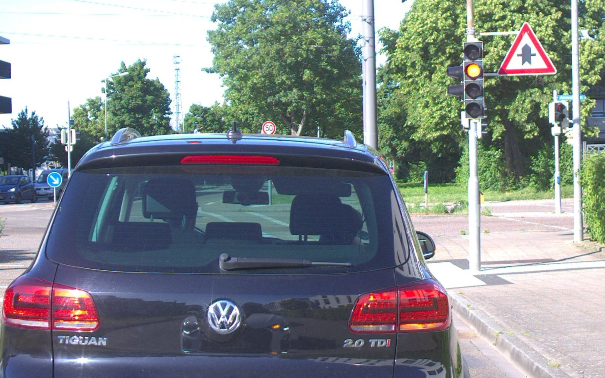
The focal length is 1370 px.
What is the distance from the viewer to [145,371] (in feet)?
15.3

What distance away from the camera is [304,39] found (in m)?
69.6

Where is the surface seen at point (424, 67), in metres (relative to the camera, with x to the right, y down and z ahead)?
(4.63, -4.56, 51.77)

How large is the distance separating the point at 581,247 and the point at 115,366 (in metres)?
18.8

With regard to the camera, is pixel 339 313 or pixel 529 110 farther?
pixel 529 110

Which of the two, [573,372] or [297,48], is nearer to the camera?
[573,372]

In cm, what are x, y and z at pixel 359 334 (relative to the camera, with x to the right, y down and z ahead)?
(20, 50, 471)

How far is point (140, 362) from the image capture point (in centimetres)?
468

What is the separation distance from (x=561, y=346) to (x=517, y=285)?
6.24 metres

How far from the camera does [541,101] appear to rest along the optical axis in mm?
48543

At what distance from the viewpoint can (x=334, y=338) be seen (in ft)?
15.4

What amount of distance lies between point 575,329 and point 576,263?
7.91 metres

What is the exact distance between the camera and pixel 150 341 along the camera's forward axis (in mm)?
4700

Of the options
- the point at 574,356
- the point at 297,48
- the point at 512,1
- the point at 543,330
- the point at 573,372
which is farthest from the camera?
the point at 297,48

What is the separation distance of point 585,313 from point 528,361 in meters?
2.80

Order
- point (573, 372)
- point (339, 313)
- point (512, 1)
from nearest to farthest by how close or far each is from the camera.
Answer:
point (339, 313)
point (573, 372)
point (512, 1)

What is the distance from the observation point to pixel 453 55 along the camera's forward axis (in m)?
49.1

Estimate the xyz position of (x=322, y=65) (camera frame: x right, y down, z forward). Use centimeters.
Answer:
(101, -623, 6997)

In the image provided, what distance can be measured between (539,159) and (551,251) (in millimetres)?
35688

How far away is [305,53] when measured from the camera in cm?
6655

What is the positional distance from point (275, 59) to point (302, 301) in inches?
2539

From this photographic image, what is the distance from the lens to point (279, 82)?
223 feet

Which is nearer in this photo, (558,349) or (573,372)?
(573,372)
